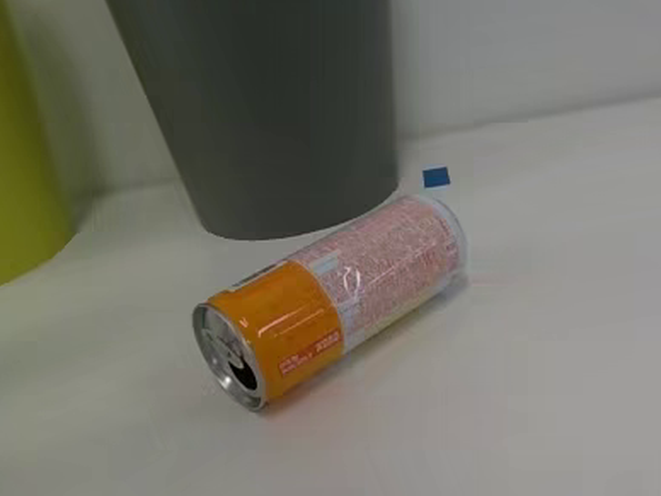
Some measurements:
- How wide is the pink speckled can, for grasping purposes?
- Measured across, the pink speckled can comes to 2 in.
- For the log: distance between the gray bin located at (239,21) and the pink speckled can located at (334,294)?
- The segment joining the gray bin and the pink speckled can has a length of 7 in.
- Tell me how far into the scene the gray bin sits, measured from the camera.
- The gray bin has a depth from the camera of 15 in.
- Tell me the actual length of the pink speckled can.
- Measured end to end, the pink speckled can is approximately 5 in.
